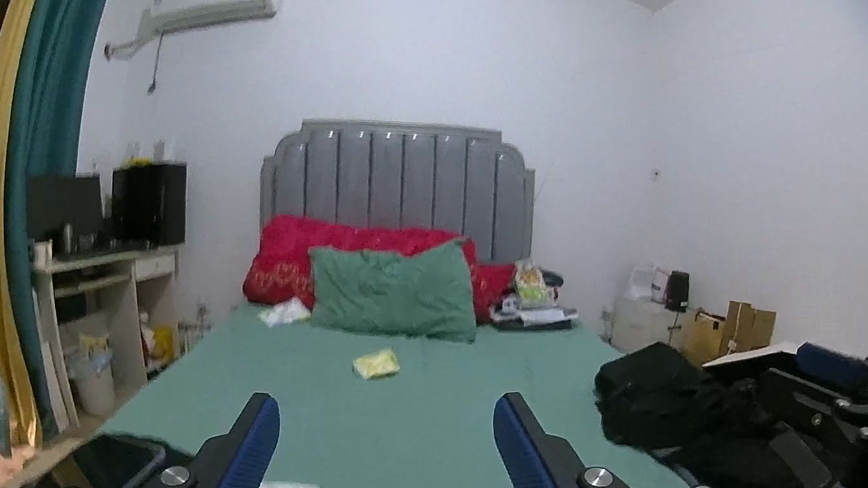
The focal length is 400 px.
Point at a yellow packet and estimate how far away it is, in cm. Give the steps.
Location: (378, 365)
Opposite edges: (356, 372), (396, 359)
Apparent size = sqrt((396 - 356)**2 + (372 - 359)**2) = 42 px
Actual size ~ 11.6 cm
Depth = focal length * actual size / apparent size = 400 * 11.6 / 42 = 110.5 cm
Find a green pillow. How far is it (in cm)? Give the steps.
Location: (371, 292)
Opposite edges: (315, 297), (472, 291)
Apparent size = sqrt((472 - 315)**2 + (297 - 291)**2) = 157 px
Actual size ~ 60.1 cm
Depth = focal length * actual size / apparent size = 400 * 60.1 / 157 = 153.1 cm
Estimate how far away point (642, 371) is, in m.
0.802
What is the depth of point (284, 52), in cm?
186.3
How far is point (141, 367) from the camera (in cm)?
171.7
